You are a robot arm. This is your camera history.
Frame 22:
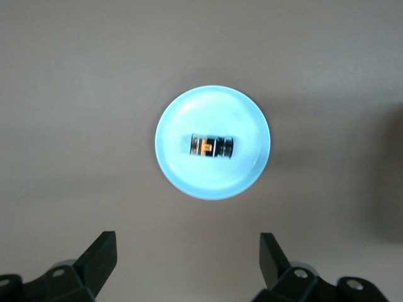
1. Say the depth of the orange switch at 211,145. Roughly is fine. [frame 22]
376 mm
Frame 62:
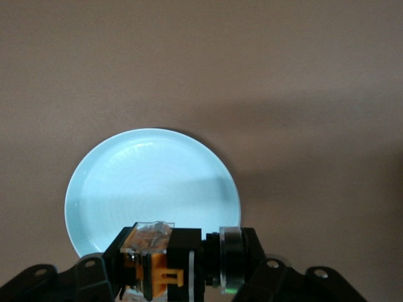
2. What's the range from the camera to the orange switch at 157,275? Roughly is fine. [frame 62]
119 mm
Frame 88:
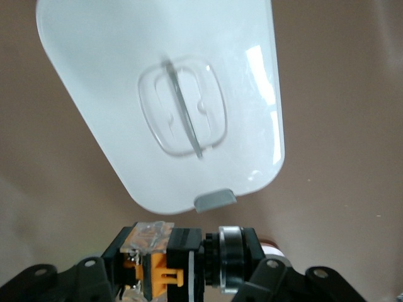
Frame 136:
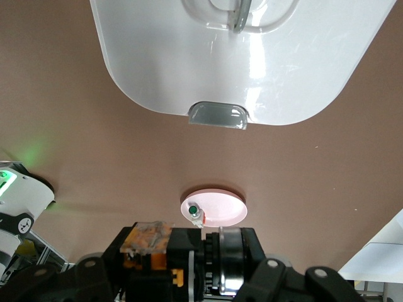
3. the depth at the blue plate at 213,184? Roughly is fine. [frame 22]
419 mm
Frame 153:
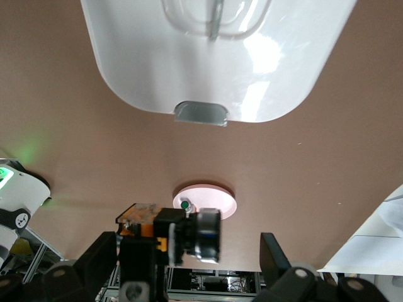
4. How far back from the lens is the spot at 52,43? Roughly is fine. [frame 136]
374 mm
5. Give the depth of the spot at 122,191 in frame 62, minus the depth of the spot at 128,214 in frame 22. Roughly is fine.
-175 mm
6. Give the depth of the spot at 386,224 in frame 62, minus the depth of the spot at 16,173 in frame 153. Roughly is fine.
-341 mm
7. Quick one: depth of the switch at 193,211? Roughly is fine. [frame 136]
678 mm
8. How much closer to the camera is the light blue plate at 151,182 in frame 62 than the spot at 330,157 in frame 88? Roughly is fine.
294 mm
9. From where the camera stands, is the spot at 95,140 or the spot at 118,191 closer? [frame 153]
the spot at 95,140
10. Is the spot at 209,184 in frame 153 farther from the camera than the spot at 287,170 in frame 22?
yep
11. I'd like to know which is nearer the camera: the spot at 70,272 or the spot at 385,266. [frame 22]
the spot at 70,272
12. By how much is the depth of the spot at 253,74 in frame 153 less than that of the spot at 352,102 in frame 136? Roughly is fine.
169 mm
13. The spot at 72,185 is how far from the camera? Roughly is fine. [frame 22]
433 mm
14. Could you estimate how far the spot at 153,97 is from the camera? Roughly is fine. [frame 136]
251 mm
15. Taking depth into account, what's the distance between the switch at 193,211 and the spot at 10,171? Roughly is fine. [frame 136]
473 mm
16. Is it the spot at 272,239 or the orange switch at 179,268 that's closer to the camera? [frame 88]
the orange switch at 179,268
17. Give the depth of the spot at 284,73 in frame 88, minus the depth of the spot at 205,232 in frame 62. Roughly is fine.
167 mm
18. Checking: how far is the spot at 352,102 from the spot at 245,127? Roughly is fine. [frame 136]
270 mm
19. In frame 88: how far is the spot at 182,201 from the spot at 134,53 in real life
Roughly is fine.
215 mm
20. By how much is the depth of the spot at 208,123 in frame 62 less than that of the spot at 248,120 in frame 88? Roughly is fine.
45 mm
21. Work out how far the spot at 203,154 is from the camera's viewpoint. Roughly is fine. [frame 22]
378 mm
